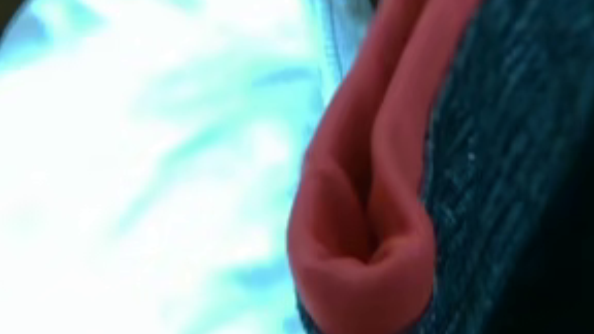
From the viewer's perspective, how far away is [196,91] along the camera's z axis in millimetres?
217

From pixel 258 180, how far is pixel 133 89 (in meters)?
0.048

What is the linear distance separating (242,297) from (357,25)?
0.315 feet

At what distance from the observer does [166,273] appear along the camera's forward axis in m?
0.220

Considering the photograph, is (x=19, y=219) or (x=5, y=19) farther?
(x=5, y=19)

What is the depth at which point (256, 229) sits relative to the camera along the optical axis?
0.721 feet

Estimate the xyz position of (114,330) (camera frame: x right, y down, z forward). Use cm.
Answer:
(-5.7, 5.2, 22.2)

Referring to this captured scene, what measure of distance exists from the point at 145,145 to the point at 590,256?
14.7cm

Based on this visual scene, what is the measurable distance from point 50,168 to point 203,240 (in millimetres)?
51

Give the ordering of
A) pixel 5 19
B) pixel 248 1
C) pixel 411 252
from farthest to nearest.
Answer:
pixel 5 19
pixel 248 1
pixel 411 252

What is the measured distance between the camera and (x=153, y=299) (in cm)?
22.1

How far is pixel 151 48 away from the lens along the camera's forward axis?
21.6cm

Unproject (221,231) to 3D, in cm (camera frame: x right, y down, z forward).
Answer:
(-2.3, 2.1, 21.9)

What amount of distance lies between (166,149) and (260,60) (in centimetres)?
4.1

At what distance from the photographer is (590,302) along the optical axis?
0.210 metres

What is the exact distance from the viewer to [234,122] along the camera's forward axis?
0.217 meters

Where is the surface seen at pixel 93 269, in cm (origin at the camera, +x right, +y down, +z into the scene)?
(-6.2, 3.2, 22.0)

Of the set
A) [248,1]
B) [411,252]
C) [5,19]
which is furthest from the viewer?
[5,19]

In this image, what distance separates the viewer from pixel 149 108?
0.712 ft

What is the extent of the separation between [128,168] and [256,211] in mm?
42

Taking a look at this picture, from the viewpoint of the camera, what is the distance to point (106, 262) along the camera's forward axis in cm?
22.0

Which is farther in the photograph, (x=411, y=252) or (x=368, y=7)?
(x=368, y=7)

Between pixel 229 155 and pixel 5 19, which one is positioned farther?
pixel 5 19
